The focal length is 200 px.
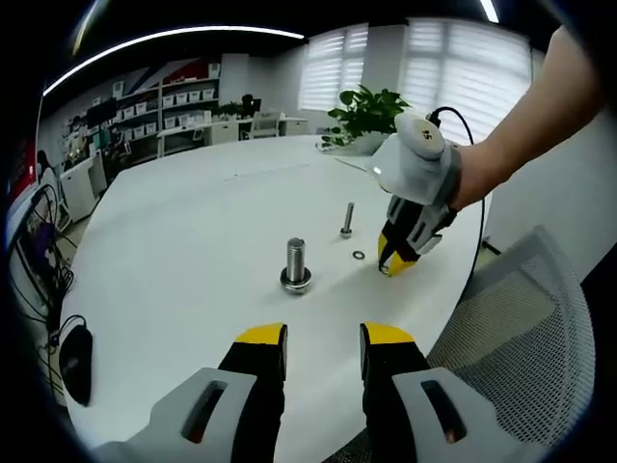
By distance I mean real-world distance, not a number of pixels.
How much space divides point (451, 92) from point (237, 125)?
2898 mm

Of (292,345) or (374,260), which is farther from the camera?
(374,260)

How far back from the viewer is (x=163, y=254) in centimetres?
25.3

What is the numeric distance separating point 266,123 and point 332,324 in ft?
10.119

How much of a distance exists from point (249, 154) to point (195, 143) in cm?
429.0

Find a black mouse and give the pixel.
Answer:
(76, 361)

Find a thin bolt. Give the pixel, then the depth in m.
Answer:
(347, 220), 0.321 m

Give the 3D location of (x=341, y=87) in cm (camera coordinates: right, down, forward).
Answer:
(40.1, -270.1, 299.9)

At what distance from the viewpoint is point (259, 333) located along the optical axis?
89mm

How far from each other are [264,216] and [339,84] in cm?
384.0

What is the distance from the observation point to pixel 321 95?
338.3cm

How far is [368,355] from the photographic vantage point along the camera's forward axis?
0.251 feet

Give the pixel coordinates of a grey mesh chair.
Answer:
(525, 338)

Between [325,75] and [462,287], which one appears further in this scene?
[325,75]

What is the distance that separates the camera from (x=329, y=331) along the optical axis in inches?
7.83

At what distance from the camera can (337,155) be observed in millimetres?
832

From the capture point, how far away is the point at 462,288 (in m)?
0.261

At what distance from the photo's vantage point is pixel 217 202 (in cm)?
40.1

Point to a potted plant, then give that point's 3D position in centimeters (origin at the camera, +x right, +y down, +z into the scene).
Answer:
[362,114], at (20.3, -57.0, 82.6)

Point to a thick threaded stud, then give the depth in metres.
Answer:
(296, 263), 0.215 metres

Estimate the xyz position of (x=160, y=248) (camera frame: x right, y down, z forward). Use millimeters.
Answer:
(-264, 22, 262)

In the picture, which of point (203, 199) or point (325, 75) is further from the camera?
point (325, 75)
